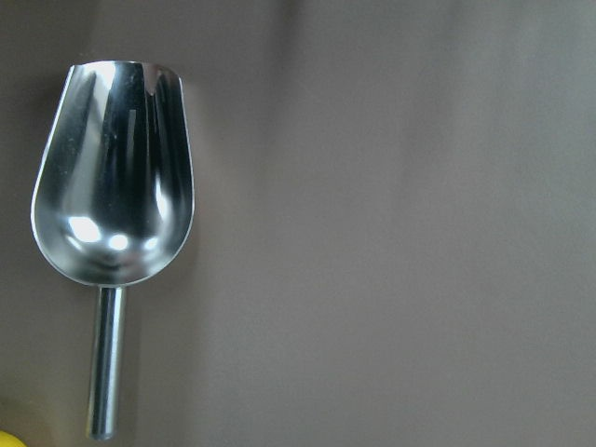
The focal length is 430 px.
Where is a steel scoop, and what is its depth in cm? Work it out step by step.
Pixel: (113, 205)
Edges: (33, 228), (169, 263)
Apparent span = √((169 - 33)² + (263 - 228)²) = 140 px
True span ≈ 8.4 cm
Depth = focal length · true span / apparent span = 430 · 8.4 / 140 = 25.8 cm
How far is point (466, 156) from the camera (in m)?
0.309
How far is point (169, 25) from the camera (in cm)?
28.9
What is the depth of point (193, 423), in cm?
32.3
